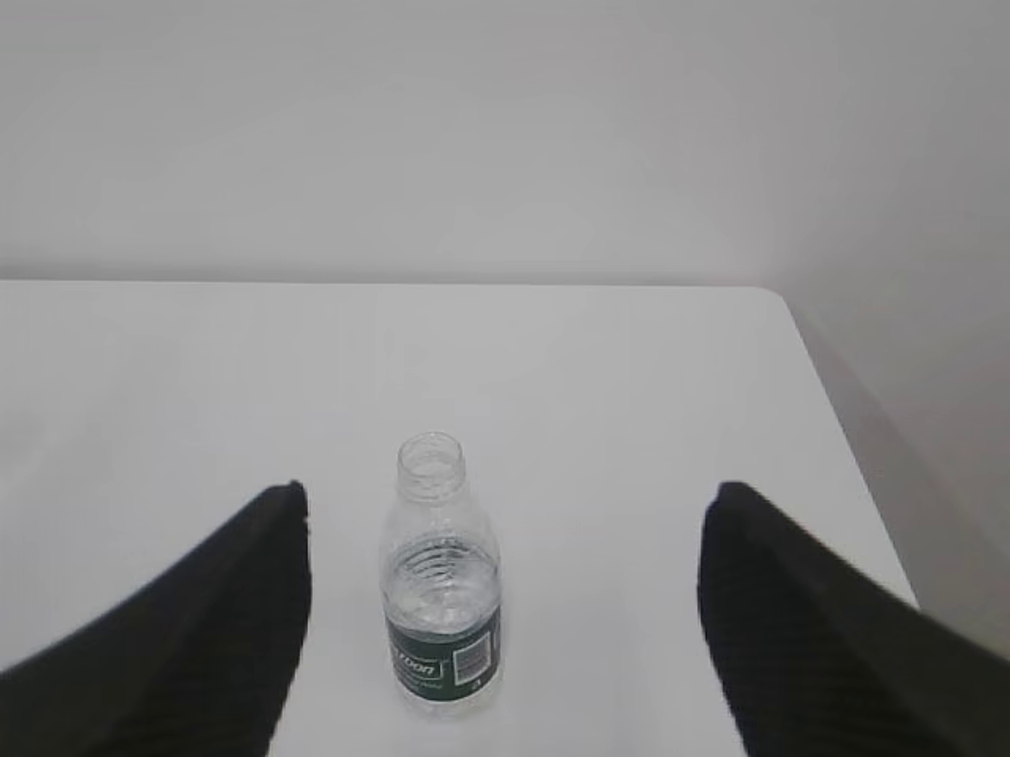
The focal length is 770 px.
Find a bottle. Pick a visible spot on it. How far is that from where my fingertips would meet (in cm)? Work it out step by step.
Where the fingertips would meet: pixel (501, 512), depth ~ 12.1 cm
Bottle: pixel (444, 600), depth ~ 36.2 cm
Forward = object depth - fingertip depth = 36.2 - 12.1 = 24.1 cm
Right of the fingertips ~ -2.9 cm
Down from the fingertips ~ 9.1 cm
Total distance = sqrt(forward**2 + right**2 + down**2) = sqrt(24.1**2 + (-2.9)**2 + 9.1**2) = 25.9 cm
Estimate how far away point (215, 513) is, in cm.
53.5
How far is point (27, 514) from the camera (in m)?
0.534
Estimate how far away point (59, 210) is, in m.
0.743
